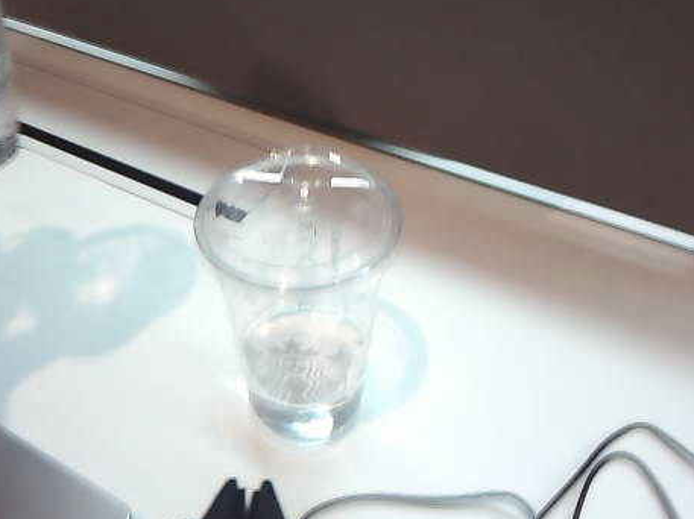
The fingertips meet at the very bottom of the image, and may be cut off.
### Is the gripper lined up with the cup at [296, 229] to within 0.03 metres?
No.

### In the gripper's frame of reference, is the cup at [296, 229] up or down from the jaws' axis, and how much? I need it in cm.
7.4 centimetres down.

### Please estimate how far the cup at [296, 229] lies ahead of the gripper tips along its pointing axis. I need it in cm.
Approx. 20.2 centimetres.

